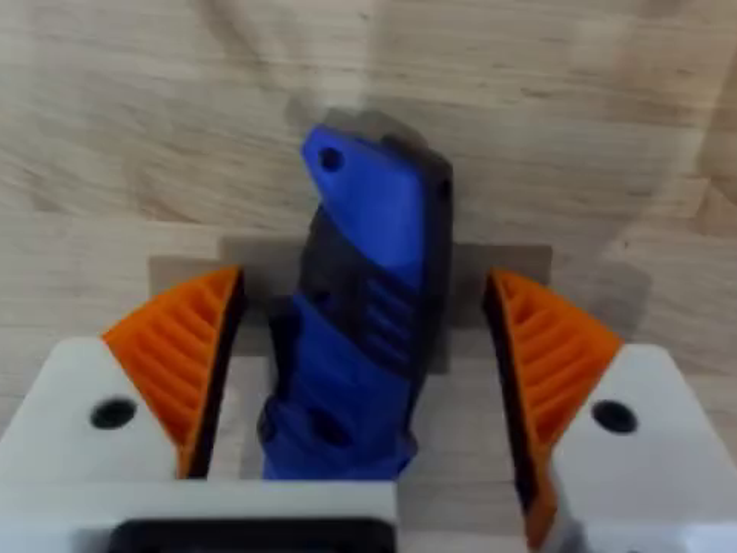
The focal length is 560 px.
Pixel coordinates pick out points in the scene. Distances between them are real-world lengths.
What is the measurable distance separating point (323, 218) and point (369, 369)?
4.9cm

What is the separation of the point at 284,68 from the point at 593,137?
0.104 m

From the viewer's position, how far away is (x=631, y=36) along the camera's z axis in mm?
178

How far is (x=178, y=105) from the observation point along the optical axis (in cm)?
17.9

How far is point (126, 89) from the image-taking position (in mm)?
176

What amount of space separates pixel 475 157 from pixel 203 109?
91 mm

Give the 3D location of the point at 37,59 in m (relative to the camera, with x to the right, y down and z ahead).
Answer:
(-0.104, -0.068, 0.172)

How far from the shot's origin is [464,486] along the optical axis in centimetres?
24.1

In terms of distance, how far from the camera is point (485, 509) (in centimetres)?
24.6

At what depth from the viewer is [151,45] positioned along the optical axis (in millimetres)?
172

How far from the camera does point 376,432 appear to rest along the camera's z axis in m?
0.186

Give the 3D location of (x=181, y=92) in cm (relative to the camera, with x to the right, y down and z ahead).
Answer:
(-6.0, -5.9, 17.8)

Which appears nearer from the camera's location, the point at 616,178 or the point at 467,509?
the point at 616,178

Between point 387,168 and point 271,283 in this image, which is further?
point 271,283

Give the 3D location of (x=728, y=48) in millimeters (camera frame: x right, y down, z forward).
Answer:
(114, -72, 180)

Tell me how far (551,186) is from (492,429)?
0.100m

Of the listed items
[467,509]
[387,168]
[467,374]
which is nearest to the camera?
[387,168]

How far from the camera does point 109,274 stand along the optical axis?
0.199m

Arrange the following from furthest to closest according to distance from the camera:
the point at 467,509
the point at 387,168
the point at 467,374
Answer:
the point at 467,509
the point at 467,374
the point at 387,168

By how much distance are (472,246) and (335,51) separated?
0.081 meters

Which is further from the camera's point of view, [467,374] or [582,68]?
[467,374]

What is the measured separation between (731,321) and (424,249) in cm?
13.3

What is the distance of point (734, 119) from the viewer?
18.8cm
